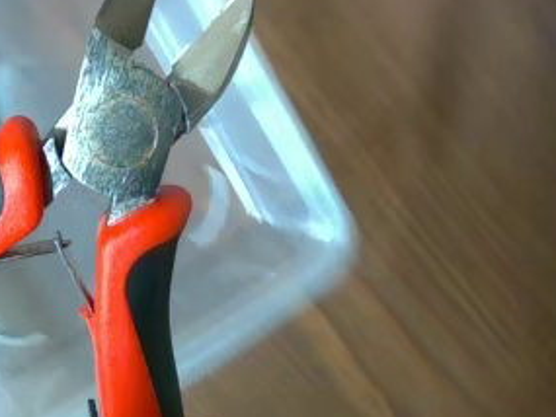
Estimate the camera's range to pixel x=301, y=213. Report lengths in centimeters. From where the picture was taken, pixel x=301, y=213 is about 33.4 cm away.
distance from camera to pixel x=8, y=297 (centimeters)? Relative to the camera, pixel x=8, y=297 sits at a depth of 30.1 cm.
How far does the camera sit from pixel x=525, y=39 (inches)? Relative to the camera, pixel x=525, y=39 sits at a depth of 14.1 in.
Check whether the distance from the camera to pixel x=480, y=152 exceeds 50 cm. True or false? false
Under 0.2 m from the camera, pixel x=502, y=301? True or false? false
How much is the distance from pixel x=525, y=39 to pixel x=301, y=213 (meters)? The distance from pixel x=525, y=39 to pixel x=301, y=213 is 0.143 m.
